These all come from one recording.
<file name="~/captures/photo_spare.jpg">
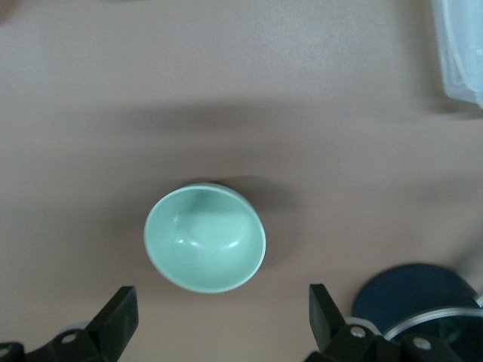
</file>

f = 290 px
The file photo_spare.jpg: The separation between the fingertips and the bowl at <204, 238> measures 21.5 centimetres.
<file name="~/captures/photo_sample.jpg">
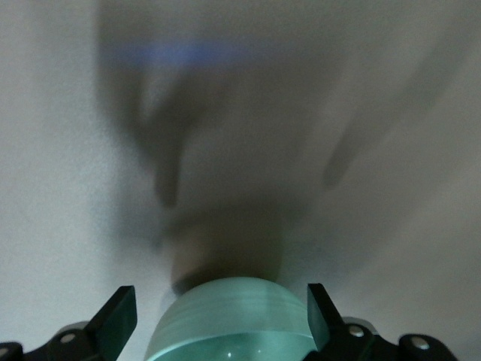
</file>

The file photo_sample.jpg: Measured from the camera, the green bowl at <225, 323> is 16.0 centimetres away.
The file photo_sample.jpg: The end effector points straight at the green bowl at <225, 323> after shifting 0.2 centimetres to the right and 1.8 centimetres down.
